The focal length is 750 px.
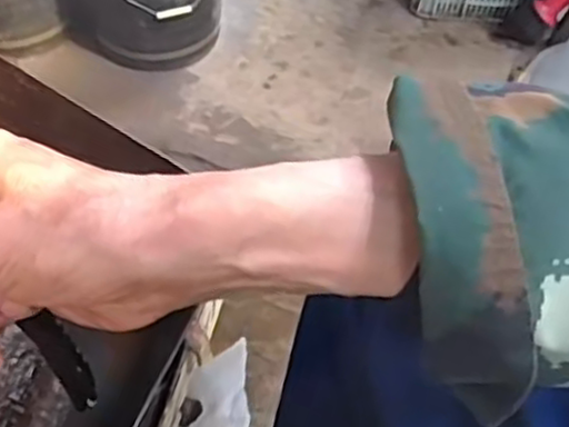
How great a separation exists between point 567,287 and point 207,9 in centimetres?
157.1

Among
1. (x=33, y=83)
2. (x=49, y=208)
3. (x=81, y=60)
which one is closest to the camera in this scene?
(x=49, y=208)

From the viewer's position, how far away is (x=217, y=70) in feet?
5.958

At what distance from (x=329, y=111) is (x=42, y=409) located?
1447mm

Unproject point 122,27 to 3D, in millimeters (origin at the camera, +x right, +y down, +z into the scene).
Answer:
(-376, -433, 1702)

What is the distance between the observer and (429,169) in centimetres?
26.5

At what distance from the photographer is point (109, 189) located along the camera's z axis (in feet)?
0.854

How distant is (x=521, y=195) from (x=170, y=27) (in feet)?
5.009

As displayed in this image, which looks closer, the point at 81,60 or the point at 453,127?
the point at 453,127

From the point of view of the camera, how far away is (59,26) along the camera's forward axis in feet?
5.917

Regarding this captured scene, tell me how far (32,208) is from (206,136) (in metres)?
1.423

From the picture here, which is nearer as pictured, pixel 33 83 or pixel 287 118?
pixel 33 83

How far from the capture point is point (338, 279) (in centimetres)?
28.7

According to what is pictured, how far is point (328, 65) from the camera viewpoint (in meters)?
1.877

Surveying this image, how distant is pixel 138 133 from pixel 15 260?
4.771ft

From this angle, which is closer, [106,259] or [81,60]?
[106,259]

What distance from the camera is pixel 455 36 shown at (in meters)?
1.950

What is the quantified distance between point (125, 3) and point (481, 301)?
1533 millimetres

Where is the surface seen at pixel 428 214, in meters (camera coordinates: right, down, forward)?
(0.047, 0.000, 0.259)

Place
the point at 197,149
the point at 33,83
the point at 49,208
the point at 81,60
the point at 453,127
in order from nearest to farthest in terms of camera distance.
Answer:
the point at 49,208, the point at 453,127, the point at 33,83, the point at 197,149, the point at 81,60

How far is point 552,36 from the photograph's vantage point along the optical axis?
191.3cm

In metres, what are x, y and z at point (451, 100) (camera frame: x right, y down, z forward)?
(0.062, -0.042, 0.289)

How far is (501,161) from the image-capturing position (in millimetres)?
270
